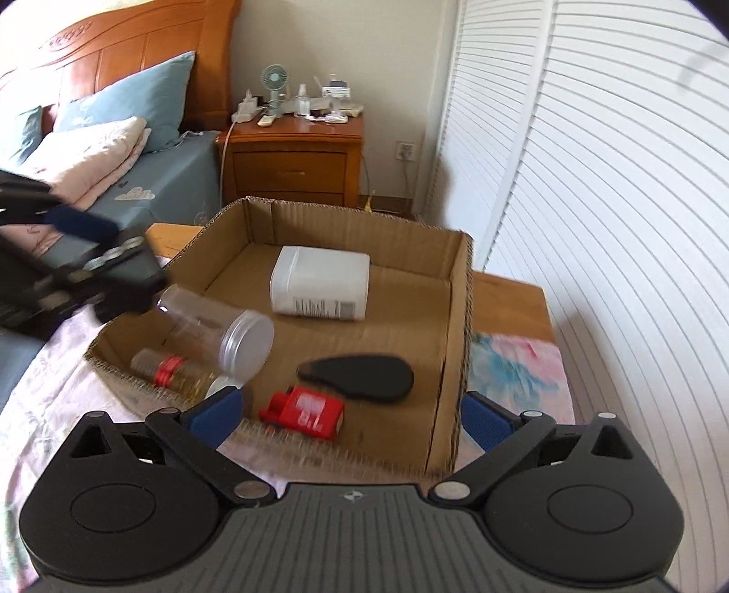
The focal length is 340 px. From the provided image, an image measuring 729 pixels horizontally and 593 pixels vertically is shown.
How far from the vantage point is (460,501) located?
52 mm

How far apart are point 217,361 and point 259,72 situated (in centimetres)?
132.3

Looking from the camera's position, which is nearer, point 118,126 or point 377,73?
point 118,126

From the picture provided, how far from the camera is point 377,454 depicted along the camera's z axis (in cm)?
21.9

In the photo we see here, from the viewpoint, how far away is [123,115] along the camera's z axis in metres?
0.815

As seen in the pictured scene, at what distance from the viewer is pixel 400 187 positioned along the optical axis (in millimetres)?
1483

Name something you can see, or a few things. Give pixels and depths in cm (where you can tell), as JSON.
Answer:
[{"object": "clear jar", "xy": [219, 331]}, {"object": "bed", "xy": [114, 151], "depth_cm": 72.4}, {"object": "white plastic container", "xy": [319, 285], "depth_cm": 28.4}, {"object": "red toy", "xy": [303, 411], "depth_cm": 21.2}, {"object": "wooden nightstand", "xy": [292, 160], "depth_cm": 99.9}, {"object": "small red-labelled bottle", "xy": [173, 372], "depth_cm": 20.7}]

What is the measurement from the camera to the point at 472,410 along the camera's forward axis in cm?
11.9

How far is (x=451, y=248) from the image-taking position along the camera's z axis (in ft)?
1.096

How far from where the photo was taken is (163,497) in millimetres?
49

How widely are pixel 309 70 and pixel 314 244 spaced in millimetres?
1137

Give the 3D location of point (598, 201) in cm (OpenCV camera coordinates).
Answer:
(33.3, -15.0, 35.4)

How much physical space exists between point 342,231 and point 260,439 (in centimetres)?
24.6

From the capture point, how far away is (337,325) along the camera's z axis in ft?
0.996

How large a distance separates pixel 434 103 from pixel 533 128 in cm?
83.6

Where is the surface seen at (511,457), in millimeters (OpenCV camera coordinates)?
(35, 32, 64)

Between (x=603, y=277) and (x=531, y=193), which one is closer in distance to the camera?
(x=603, y=277)

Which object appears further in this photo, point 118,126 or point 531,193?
point 118,126
